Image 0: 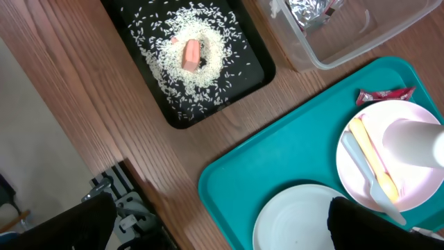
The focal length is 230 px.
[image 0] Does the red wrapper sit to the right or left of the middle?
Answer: right
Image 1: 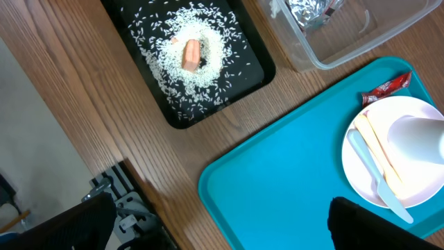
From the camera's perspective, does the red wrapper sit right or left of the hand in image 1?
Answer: right
